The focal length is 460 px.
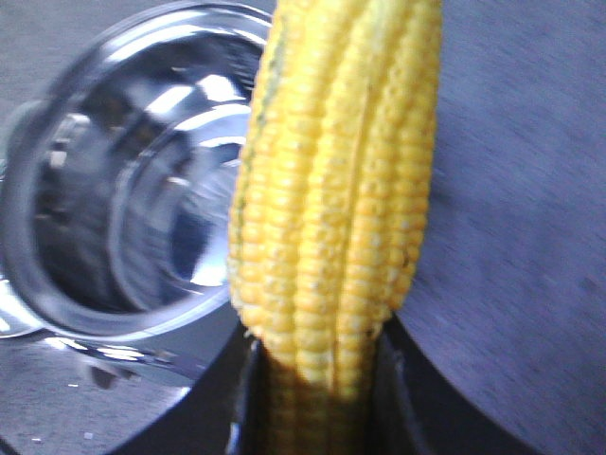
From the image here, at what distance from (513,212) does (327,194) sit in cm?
29.2

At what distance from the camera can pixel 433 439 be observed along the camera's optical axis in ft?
0.21

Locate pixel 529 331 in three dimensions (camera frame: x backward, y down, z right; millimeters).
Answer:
(-304, 74, 145)

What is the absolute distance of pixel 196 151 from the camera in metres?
0.40

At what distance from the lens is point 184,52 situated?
35.1 cm

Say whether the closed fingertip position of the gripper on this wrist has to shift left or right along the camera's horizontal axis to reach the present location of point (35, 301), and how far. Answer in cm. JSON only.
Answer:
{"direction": "left", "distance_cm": 16.2}

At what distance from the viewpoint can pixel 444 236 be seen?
1.137ft

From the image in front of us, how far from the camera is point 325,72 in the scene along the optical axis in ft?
0.28

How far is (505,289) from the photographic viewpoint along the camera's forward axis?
319 millimetres

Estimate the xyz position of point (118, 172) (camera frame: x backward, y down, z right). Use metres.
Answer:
(-0.386, -0.038, -0.156)

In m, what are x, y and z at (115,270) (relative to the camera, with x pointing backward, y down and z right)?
(-0.371, 0.042, -0.153)

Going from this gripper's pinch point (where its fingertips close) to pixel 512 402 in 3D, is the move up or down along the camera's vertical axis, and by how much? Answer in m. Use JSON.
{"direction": "down", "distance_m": 0.083}

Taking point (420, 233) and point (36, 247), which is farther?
point (36, 247)

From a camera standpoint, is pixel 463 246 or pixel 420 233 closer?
pixel 420 233

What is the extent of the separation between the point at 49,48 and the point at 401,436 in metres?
0.69

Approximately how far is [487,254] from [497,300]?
3.4 centimetres

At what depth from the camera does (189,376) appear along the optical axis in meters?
0.28

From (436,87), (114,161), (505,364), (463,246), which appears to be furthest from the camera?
(114,161)

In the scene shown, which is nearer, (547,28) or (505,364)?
(505,364)

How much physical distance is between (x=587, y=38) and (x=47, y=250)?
443 millimetres

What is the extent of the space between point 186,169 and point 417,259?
0.34 m

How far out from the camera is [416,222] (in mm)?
90

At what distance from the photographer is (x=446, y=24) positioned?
0.43 metres

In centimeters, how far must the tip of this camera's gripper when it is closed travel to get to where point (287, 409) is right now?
2.8

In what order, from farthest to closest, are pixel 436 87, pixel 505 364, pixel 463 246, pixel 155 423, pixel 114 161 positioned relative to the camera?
1. pixel 114 161
2. pixel 463 246
3. pixel 505 364
4. pixel 436 87
5. pixel 155 423

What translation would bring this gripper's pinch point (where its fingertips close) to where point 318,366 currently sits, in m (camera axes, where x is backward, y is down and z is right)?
(0.031, -0.004, 0.002)
